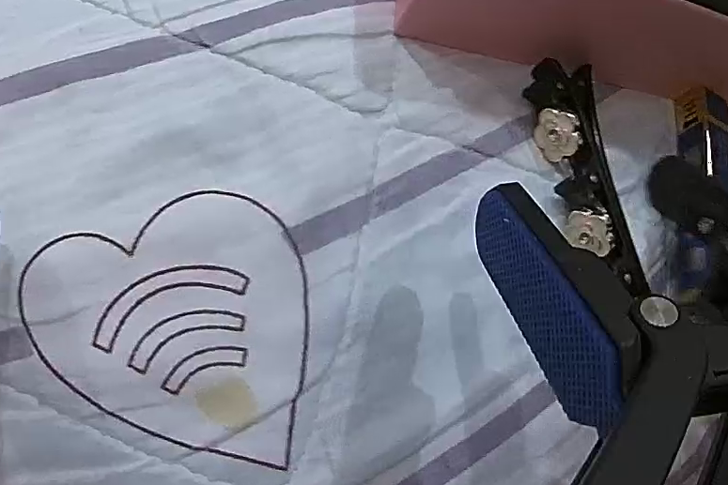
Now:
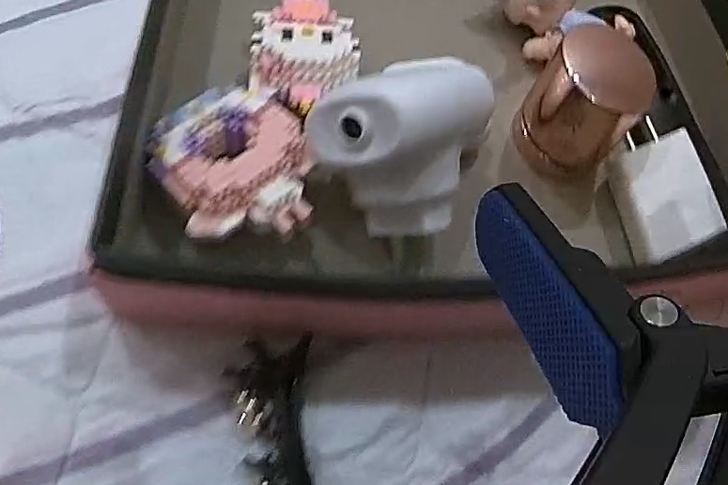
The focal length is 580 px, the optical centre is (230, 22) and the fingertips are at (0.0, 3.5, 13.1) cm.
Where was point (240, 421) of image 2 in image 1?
[544, 147]
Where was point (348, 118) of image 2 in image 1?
out of view
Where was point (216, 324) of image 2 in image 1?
[524, 34]
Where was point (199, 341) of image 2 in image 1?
[490, 65]
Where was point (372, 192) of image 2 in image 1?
out of view
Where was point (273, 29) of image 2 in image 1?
out of view
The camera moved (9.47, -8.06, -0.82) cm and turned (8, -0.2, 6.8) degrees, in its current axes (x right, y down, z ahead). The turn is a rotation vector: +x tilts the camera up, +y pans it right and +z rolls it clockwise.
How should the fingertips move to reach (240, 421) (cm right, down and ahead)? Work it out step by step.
Same point in image 1: (544, 147)
Lens distortion: too large to triangulate
Estimated depth ≈ 15.1 cm
Right of the camera ≈ 0.3 cm
Down from the camera ≈ 12.6 cm
From the fingertips = (right, down, depth) − fingertips = (0.3, 12.6, 15.1) − (0.0, 3.5, 13.1) = (0.3, 9.1, 2.0) cm
Between the fingers? no
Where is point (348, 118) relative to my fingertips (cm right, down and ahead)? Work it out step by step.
Same point in image 1: out of view, so can't triangulate
Estimated depth ≈ 17.8 cm
Right of the camera = (x − centre x) × depth / focal length = (348 − 230) × 17.8 / 580 = 3.6 cm
Down from the camera = (y − centre y) × depth / focal length = (118 − 22) × 17.8 / 580 = 2.9 cm
From the fingertips = (right, down, depth) − fingertips = (3.6, 2.9, 17.8) − (0.0, 3.5, 13.1) = (3.6, -0.6, 4.7) cm
Between the fingers? no
